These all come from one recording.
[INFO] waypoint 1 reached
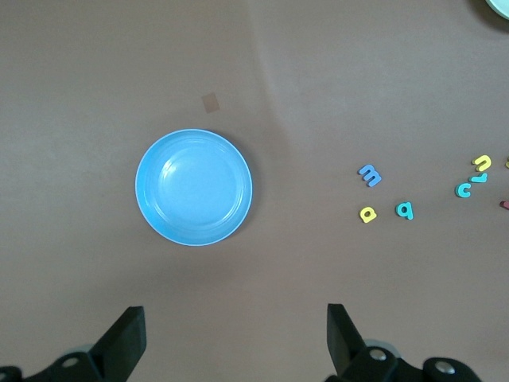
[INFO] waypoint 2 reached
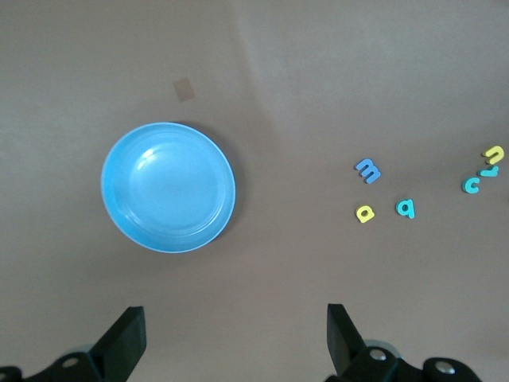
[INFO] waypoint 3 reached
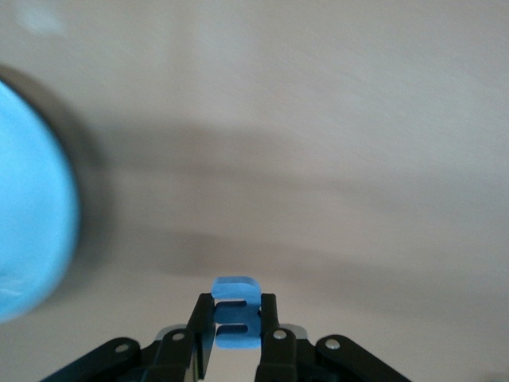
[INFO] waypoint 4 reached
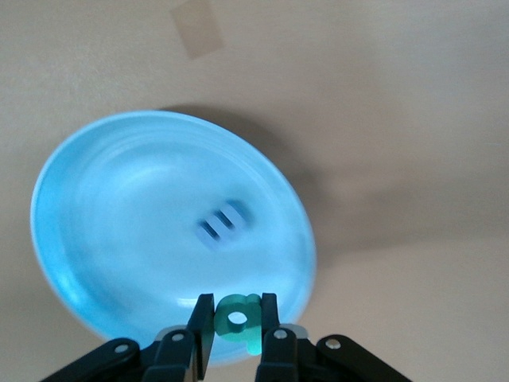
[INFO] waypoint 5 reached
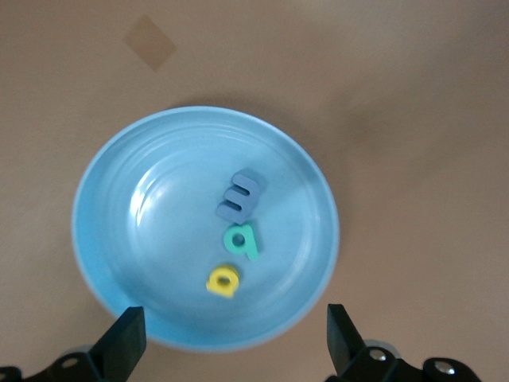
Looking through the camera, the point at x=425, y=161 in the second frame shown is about 47 centimetres away.
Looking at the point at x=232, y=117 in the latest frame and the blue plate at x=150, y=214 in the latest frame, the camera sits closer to the point at x=232, y=117 in the latest frame.
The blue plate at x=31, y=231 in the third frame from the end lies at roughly 23 centimetres from the camera.
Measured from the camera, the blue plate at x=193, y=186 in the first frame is 54 centimetres away.
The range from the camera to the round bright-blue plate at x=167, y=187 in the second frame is 47 centimetres.
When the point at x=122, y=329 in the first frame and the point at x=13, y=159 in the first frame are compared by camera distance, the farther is the point at x=13, y=159 in the first frame.
